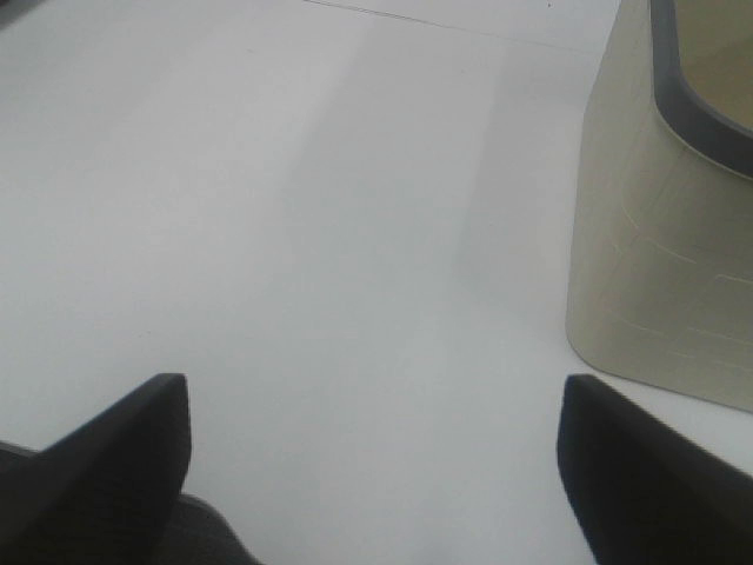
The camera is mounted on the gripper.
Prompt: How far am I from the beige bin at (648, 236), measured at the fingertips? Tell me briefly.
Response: approx 23.9 cm

